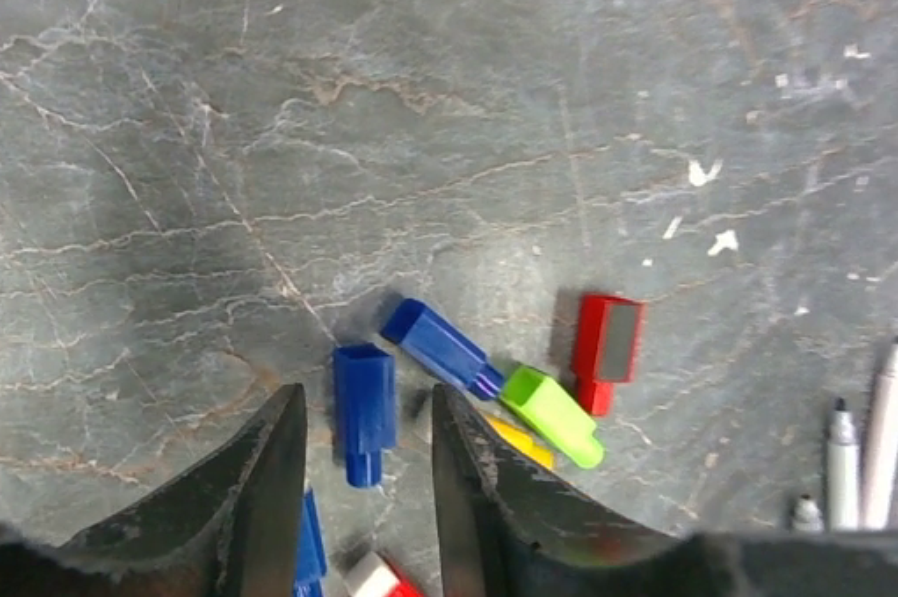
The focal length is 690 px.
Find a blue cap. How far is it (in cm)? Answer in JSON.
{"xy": [415, 329], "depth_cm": 16.2}
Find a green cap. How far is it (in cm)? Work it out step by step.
Pixel: (533, 395)
Edge pixels: (542, 434), (572, 399)
Span in the image = sqrt((572 - 542)**2 + (434 - 399)**2) = 46 px
Real span ~ 1.2 cm
Distance from the camera = focal length * real span / span in the image = 690 * 1.2 / 46 = 18.0 cm
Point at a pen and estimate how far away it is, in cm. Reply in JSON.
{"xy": [891, 383], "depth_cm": 24.7}
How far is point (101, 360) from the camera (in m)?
0.148
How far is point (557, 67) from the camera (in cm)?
17.8
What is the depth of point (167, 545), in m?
0.070
